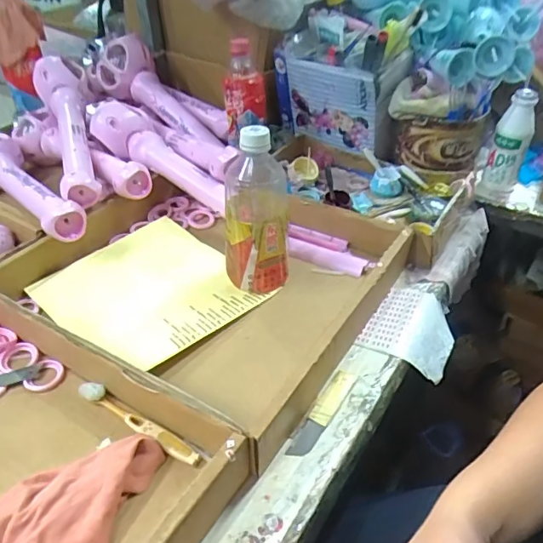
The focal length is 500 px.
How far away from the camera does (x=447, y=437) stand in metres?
0.983

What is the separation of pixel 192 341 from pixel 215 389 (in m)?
0.058

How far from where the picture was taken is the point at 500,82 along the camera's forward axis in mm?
748

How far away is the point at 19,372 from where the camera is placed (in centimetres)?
48.9

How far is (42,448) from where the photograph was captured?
1.415ft

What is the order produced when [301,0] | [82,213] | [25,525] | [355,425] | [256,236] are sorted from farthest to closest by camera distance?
1. [301,0]
2. [82,213]
3. [256,236]
4. [355,425]
5. [25,525]

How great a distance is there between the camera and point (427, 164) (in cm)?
76.1

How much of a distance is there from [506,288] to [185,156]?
0.641 m

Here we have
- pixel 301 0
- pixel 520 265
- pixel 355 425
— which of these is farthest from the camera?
pixel 520 265

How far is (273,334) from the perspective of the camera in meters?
0.537

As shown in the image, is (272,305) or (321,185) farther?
(321,185)

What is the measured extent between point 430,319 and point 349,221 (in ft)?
0.530

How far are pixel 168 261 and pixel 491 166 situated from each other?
19.88 inches

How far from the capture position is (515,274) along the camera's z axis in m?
0.991

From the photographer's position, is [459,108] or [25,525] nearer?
[25,525]

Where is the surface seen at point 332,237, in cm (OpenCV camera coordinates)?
(7.9, -4.4, 65.2)

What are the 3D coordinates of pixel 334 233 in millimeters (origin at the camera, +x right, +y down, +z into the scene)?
(81, -49, 648)

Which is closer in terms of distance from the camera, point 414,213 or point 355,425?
point 355,425

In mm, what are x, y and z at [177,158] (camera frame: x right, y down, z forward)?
(-133, -159, 705)

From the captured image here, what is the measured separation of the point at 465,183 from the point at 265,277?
0.324 metres

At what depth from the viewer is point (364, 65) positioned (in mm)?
704

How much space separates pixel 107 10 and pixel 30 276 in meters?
0.614

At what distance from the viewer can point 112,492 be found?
0.374 meters
